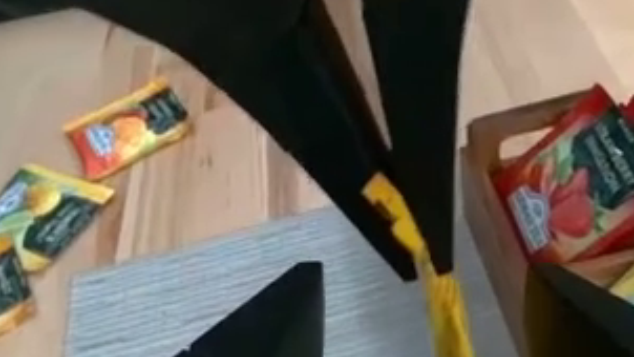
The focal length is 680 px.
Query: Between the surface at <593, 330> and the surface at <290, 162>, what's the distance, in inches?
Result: 13.4 inches
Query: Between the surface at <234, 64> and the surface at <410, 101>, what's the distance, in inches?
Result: 1.1 inches
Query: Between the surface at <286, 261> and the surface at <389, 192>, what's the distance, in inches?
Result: 10.0 inches
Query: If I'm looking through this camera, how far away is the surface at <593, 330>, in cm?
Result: 7.8 centimetres
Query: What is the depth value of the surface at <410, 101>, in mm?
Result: 104 millimetres
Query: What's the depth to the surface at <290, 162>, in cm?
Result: 41.5 centimetres
